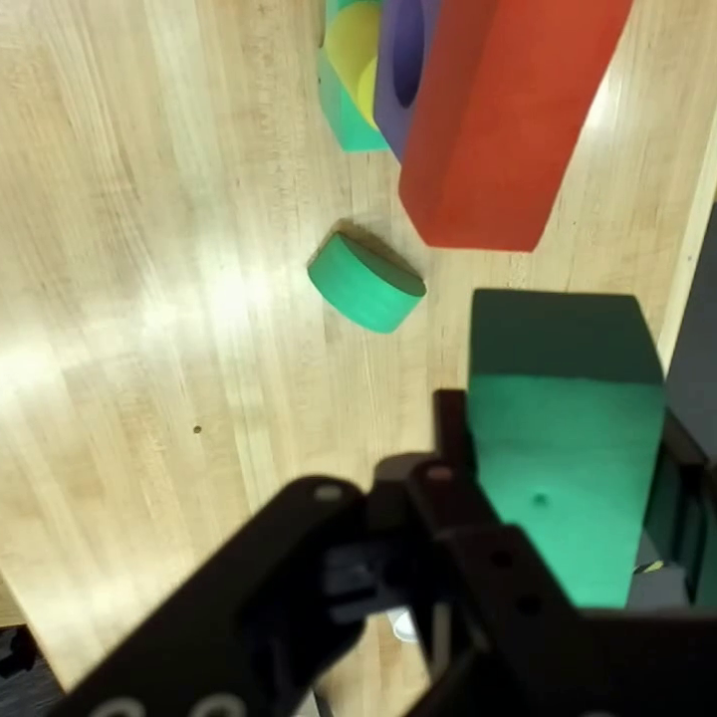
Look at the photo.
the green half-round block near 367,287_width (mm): 47
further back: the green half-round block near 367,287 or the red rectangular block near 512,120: green half-round block
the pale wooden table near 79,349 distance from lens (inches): 19.6
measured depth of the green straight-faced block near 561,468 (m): 0.149
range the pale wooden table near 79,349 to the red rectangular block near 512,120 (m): 0.403
